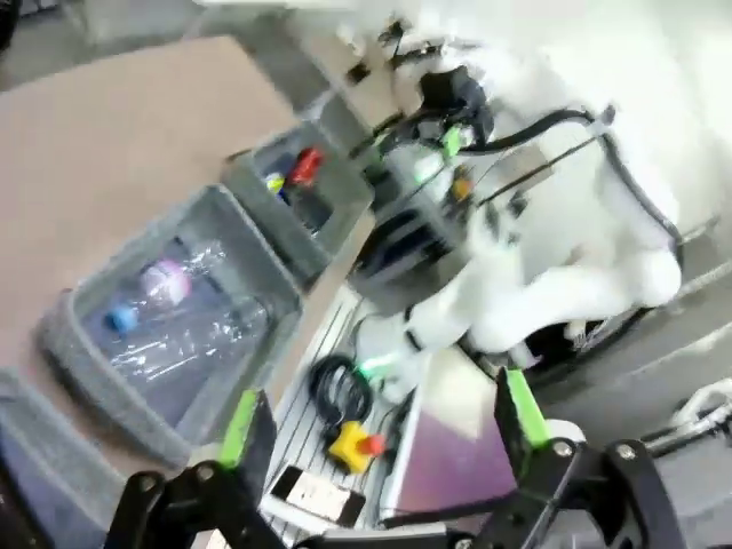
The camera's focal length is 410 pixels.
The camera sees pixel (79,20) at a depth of 1.425 meters.
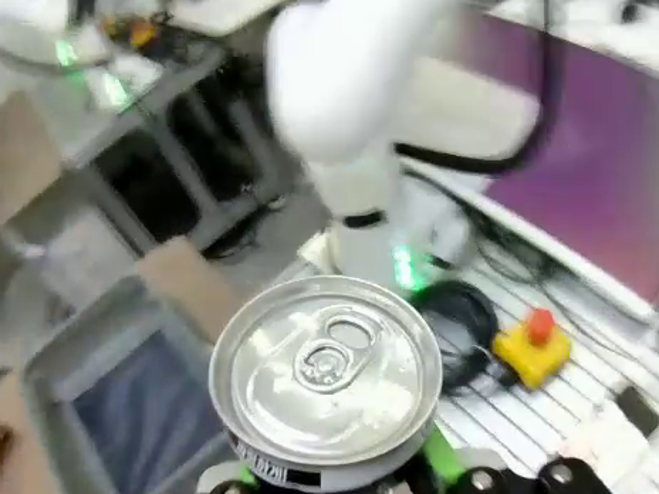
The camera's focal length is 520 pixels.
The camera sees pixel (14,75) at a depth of 2.235 meters.
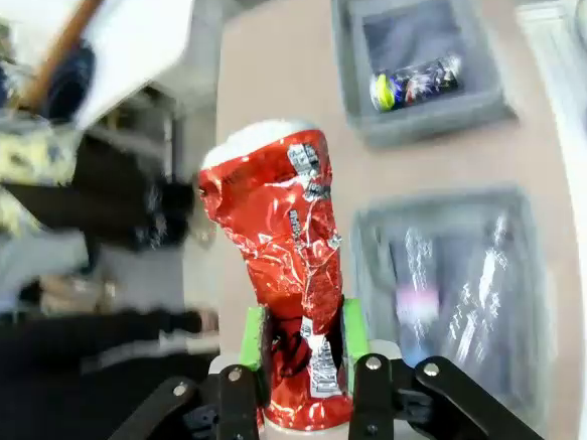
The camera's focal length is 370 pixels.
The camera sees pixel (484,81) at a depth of 0.451 meters.
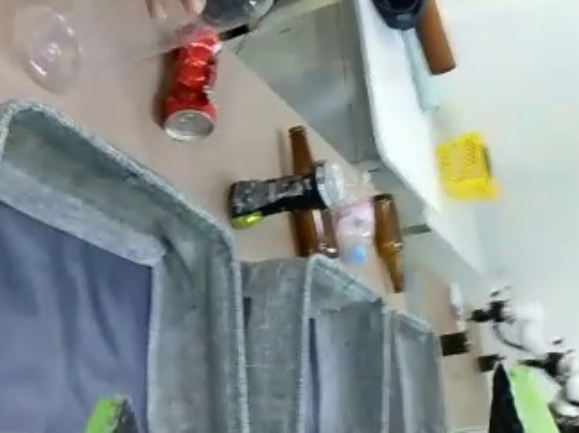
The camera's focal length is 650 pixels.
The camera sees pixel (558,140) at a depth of 3.468 meters.
